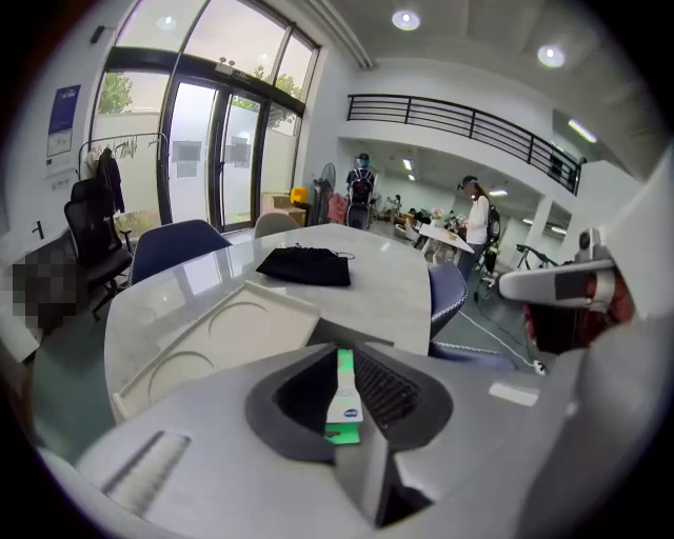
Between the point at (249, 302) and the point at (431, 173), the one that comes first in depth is the point at (249, 302).
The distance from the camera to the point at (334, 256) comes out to fifty-three centimetres.
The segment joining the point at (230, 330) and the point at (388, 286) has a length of forty-one centimetres.
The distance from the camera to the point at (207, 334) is fifteen centimetres.
